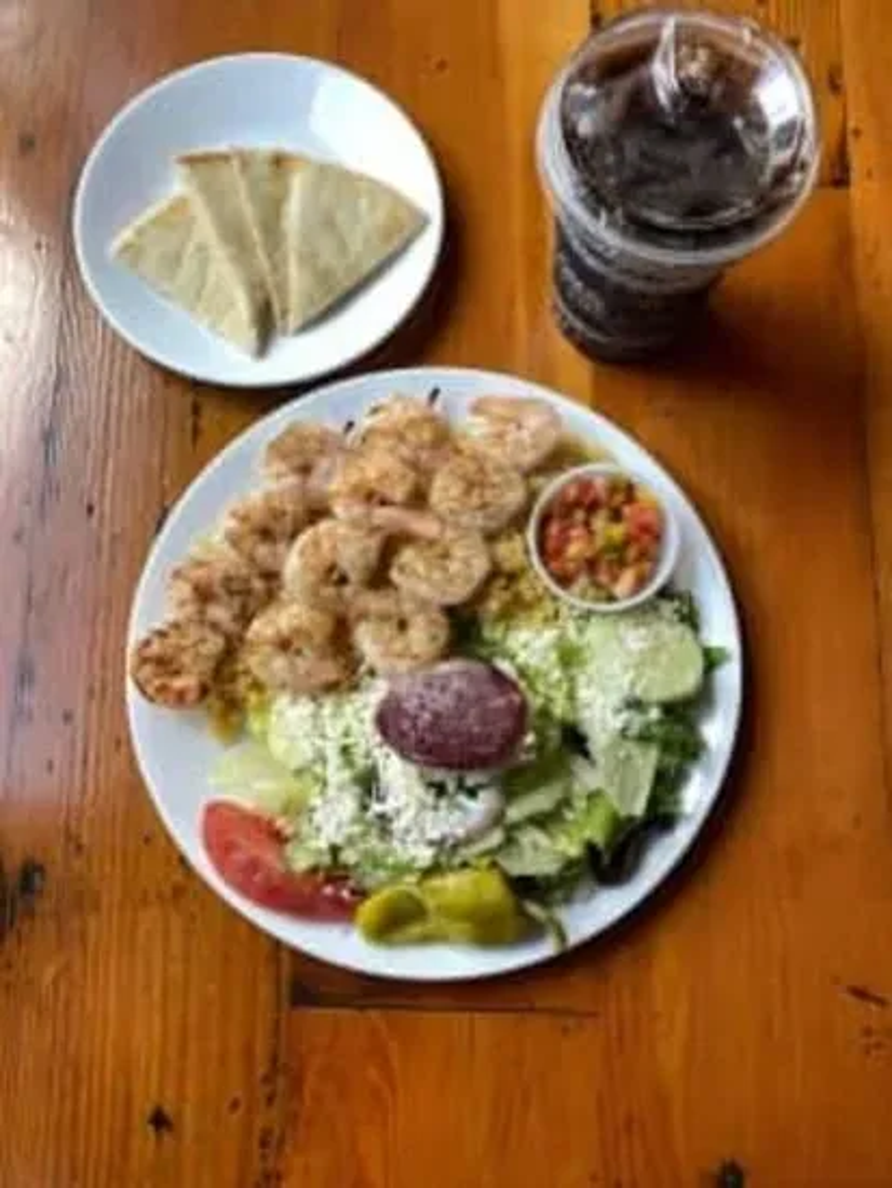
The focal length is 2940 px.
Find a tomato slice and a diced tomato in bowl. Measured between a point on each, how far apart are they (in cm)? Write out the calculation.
Tomato slice: at (268, 867), depth ≈ 119.5 cm
Diced tomato in bowl: at (603, 538), depth ≈ 121.0 cm
Gap across the image ≈ 19.1 cm
Depth gap = 121.0 − 119.5 = 1.5 cm
Distance = √(gap across the image² + depth gap²) = √(19.1² + 1.5²) = 19.2 cm
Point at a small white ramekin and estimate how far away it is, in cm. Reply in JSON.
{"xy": [664, 556], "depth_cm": 121.5}
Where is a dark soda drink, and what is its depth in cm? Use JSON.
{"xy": [668, 171], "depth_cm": 118.4}
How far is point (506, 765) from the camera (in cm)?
118.6
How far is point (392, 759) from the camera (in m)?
1.194
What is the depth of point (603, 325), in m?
1.247
